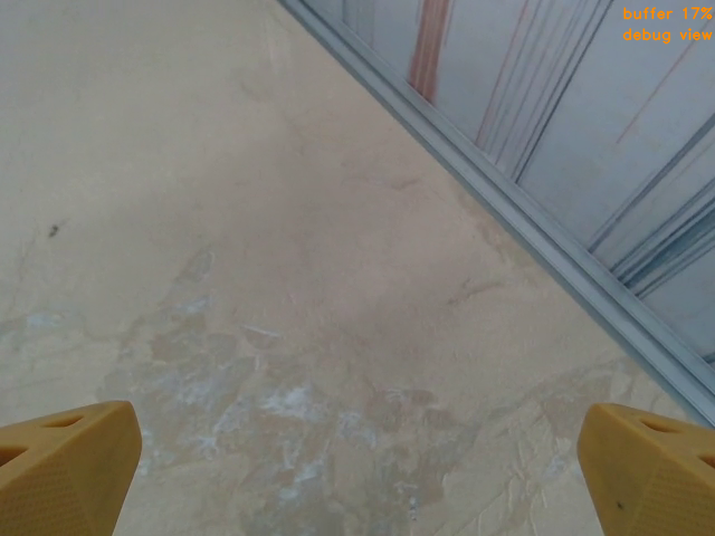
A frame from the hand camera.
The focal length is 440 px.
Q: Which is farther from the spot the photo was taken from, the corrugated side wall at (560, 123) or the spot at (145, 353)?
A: The corrugated side wall at (560, 123).
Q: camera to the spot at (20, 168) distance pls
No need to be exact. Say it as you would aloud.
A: Two hundred sixty-seven millimetres.
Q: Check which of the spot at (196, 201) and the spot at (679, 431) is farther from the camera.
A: The spot at (196, 201).
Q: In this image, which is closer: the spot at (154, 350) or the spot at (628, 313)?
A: The spot at (154, 350).
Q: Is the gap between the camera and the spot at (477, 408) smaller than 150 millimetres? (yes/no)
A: No.
